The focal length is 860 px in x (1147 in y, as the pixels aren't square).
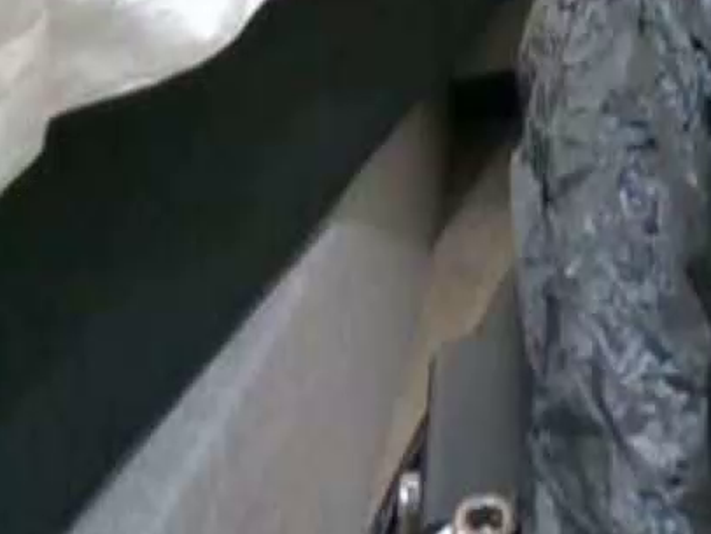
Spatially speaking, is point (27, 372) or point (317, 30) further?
point (317, 30)

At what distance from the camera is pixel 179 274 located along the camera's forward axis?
1.439ft

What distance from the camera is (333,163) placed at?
0.57m

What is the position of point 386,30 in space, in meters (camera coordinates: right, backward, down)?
(0.024, -0.615, -0.125)

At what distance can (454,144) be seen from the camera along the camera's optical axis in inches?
44.71

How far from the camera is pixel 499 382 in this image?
12.4 centimetres

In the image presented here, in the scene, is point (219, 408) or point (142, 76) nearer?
point (142, 76)

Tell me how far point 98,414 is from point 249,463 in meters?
0.09

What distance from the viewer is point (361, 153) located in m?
0.60

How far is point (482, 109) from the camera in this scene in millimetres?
1198

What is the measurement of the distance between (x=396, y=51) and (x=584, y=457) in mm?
557

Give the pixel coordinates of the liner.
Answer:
(626, 361)

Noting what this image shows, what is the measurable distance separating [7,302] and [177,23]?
0.346 ft

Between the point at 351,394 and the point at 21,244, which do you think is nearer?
the point at 21,244

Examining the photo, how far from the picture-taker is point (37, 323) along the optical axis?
1.194 feet

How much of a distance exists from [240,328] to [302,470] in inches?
3.14

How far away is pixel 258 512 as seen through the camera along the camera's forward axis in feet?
1.53

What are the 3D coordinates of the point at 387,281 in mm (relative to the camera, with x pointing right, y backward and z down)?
(29, -722, 9)
